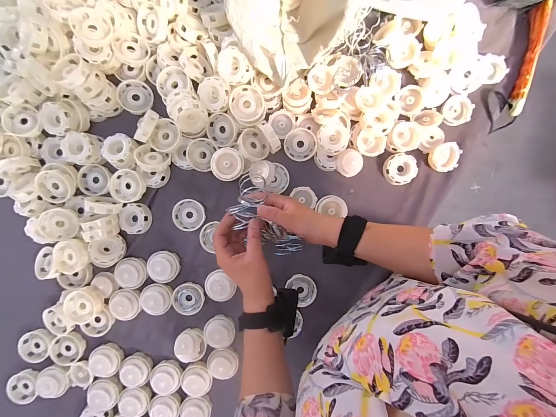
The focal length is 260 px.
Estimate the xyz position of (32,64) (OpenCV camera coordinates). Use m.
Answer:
(-0.410, -0.240, 0.435)

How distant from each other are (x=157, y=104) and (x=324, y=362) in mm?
519

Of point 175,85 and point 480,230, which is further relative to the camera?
point 175,85

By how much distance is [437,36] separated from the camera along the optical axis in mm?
470

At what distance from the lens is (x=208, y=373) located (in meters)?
0.51

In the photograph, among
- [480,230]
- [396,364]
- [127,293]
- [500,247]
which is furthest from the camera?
[127,293]

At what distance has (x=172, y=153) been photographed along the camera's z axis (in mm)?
496

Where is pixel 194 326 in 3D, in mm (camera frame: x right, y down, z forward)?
(-166, 235, 523)

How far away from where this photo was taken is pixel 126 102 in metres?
0.49

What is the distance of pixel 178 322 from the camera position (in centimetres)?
52.7

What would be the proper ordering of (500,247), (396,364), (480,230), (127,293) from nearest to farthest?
(396,364)
(500,247)
(480,230)
(127,293)

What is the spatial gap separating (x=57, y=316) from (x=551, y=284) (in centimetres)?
72.8

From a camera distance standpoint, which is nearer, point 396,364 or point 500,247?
point 396,364

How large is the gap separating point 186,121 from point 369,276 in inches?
17.84

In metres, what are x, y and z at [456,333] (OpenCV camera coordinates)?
(0.144, 0.100, 0.211)

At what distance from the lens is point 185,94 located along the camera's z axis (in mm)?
457

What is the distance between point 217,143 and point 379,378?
44.9cm

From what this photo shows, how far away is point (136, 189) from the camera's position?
48.9 centimetres

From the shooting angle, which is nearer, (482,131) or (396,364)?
(396,364)

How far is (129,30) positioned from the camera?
0.48 meters

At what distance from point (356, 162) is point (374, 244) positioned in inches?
8.15

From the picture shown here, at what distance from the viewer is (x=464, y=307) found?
8.97 inches
